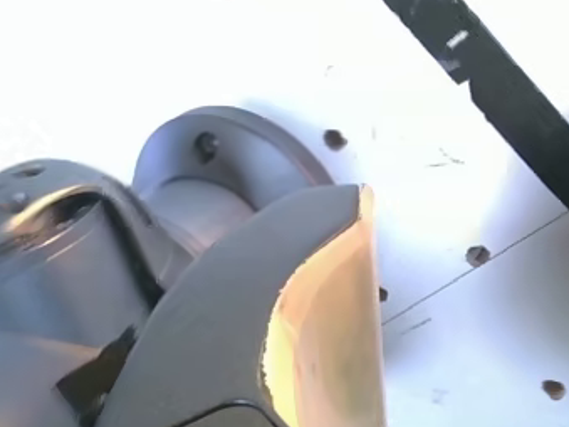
Operator: Looking at this photo, is point <71, 246> or point <109, 160> farther from where the picture was taken?
Robot: Point <109, 160>, by depth.
Operator: Ranking point <287, 121> and point <106, 310> by distance from the camera, which comes out farther?
Robot: Probably point <287, 121>.
Operator: Guess how far point <215, 140> is from the lens. Answer in mm.
Robot: It's about 264 millimeters away.
Operator: Find the distance between point <442, 135> and the camera. Answer in mm.
Robot: 229 millimeters, roughly.
Operator: What distance is point <445, 29> from the camera at in mm?
Robot: Maybe 211 millimeters.
